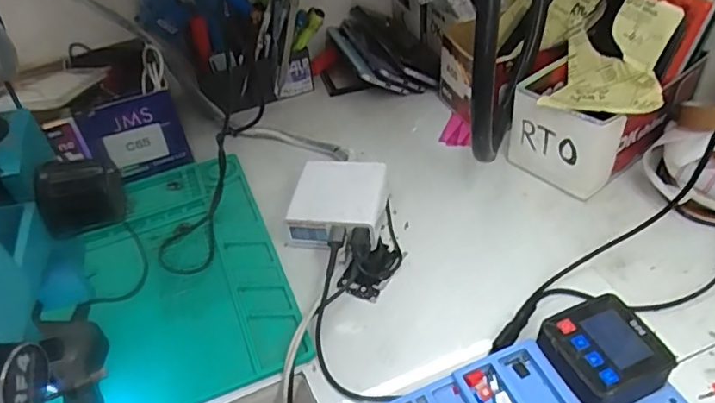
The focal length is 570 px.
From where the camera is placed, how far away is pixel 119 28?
0.638m

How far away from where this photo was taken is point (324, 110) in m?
0.742

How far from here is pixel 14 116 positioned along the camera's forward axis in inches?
14.91

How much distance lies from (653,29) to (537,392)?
33.2 centimetres

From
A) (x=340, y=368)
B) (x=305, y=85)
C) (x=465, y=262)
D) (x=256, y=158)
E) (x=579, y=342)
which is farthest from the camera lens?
(x=305, y=85)

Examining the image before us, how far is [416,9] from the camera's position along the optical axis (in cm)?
74.6

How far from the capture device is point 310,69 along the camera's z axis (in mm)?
738

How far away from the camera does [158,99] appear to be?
23.16 inches

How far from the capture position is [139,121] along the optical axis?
0.594 metres

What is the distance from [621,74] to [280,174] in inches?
14.07

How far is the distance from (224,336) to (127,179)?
0.817 feet

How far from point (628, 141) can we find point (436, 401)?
1.040 feet

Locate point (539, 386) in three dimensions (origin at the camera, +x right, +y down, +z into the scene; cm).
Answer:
(13.2, 13.4, 41.2)

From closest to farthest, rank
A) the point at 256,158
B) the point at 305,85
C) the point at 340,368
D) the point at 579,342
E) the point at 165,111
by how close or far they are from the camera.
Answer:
the point at 579,342, the point at 340,368, the point at 165,111, the point at 256,158, the point at 305,85

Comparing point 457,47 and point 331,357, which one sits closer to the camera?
point 331,357

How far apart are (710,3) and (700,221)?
0.194 meters

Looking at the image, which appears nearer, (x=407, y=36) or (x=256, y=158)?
(x=256, y=158)

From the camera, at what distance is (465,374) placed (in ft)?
1.363

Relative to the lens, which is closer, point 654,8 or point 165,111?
point 654,8

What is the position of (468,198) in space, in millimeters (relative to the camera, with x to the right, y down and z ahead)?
(111, -3, 572)

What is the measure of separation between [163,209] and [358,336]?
0.261 metres

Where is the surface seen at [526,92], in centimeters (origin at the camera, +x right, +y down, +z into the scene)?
(16.3, -10.5, 55.0)

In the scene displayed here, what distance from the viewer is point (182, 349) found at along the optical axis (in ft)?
1.537
